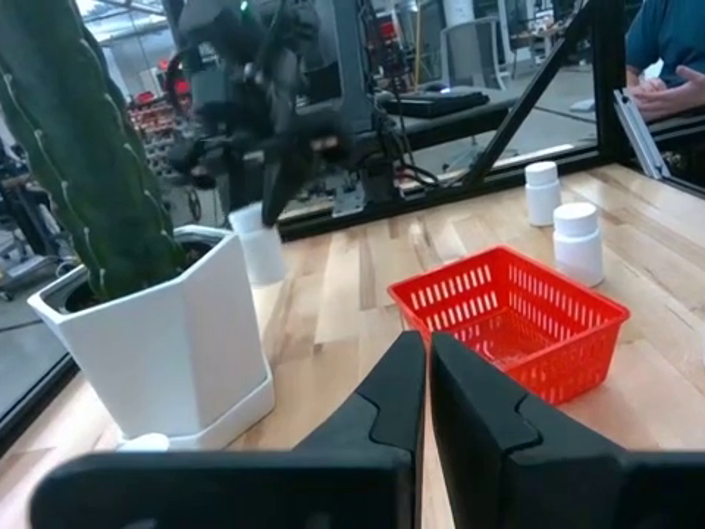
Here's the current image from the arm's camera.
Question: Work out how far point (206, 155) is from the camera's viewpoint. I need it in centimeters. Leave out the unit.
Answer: 43.9

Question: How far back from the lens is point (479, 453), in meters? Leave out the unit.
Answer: 0.066

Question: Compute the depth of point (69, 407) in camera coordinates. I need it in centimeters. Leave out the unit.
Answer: 46.6

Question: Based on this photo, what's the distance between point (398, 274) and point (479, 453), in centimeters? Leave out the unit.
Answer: 49.5

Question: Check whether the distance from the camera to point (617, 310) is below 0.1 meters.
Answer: No.

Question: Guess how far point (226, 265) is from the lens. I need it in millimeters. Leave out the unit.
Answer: 350

